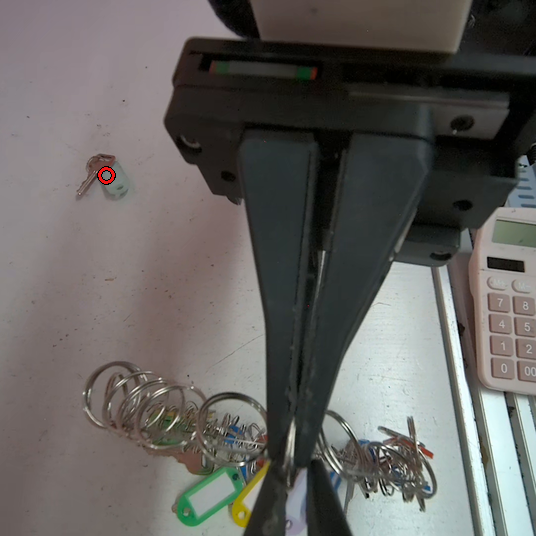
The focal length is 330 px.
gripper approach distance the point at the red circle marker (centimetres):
28.0
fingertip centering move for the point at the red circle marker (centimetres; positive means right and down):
(-18.7, -3.6)
